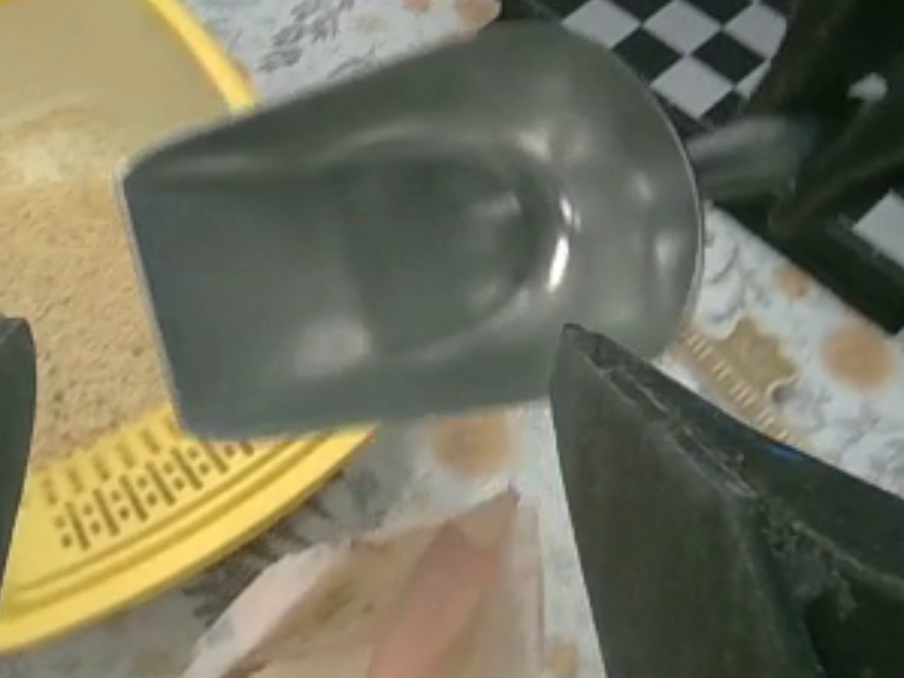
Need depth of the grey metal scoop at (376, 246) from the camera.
About 0.251 meters.
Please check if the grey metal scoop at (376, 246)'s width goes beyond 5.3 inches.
no
